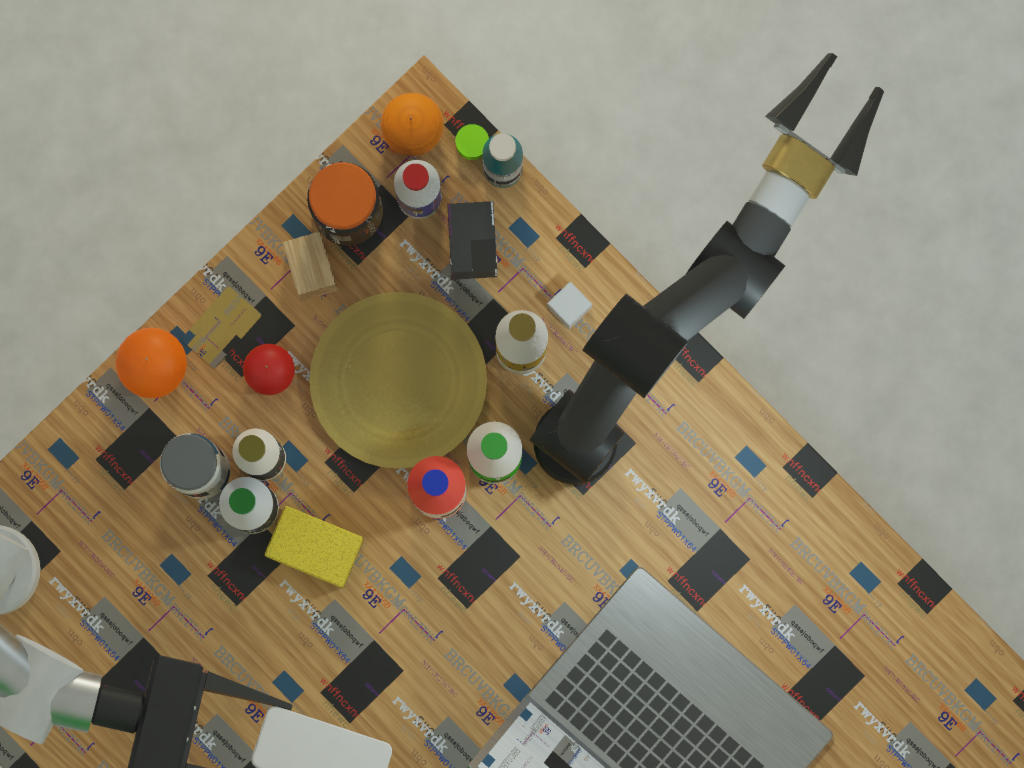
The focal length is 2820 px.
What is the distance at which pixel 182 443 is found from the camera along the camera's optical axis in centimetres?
320.7

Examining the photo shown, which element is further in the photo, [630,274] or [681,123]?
[681,123]

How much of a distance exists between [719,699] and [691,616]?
102mm

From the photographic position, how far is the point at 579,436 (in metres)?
3.15

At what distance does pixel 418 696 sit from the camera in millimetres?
3323

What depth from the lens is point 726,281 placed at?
3.02 metres

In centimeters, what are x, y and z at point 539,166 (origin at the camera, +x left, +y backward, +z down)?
(-4.1, -420.4, -32.4)

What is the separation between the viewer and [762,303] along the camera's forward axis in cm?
418.4

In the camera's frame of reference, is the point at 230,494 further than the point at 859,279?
No

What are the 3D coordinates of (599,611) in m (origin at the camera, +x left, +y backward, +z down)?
(-0.103, -3.322, 0.268)

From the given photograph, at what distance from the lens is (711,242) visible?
3.06 metres

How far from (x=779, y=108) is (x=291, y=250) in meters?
0.62

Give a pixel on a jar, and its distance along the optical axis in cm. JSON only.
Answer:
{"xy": [345, 203], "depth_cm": 325.8}

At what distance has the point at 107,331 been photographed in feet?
13.71

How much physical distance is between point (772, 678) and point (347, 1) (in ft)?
4.60

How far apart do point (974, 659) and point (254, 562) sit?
0.86 metres

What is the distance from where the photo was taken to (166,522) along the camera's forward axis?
334.3cm
